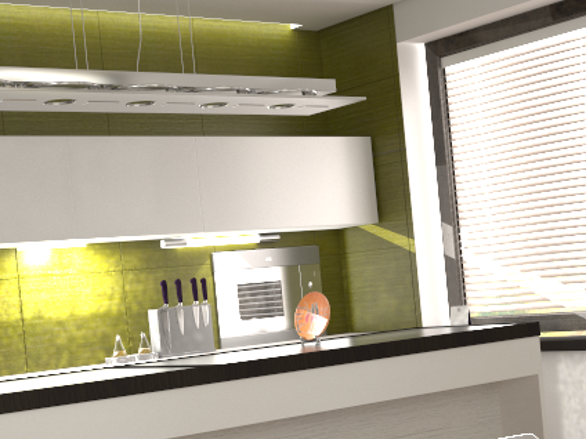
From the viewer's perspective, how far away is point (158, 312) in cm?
551

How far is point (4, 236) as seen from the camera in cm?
489

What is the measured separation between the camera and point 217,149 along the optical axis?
5.58m

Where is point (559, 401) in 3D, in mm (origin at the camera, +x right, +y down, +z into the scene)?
(1157, 791, 5314)

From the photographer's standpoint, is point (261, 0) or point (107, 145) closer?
point (107, 145)

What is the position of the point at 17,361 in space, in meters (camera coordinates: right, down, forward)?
(-1.19, 0.61, 5.22)

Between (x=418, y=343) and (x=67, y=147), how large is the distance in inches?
70.9

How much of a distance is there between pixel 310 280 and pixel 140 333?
104 cm

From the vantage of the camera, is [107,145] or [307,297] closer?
[307,297]

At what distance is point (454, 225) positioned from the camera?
6.00m

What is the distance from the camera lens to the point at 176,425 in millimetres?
3559

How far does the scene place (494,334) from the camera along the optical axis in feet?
14.5

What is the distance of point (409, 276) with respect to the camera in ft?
19.7

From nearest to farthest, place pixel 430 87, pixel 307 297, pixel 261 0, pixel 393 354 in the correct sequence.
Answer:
pixel 393 354 < pixel 307 297 < pixel 261 0 < pixel 430 87

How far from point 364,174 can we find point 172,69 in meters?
1.07

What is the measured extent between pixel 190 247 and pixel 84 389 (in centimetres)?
248

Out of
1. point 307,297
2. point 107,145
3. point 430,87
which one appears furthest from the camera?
point 430,87

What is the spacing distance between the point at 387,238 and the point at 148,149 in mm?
1401

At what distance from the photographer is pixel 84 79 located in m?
3.82

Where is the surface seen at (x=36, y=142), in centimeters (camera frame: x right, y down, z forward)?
(-105, -31, 502)

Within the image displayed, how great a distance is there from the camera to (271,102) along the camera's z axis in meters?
4.26

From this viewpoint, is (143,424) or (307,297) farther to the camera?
(307,297)

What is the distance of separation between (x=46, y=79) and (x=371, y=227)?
2.77m
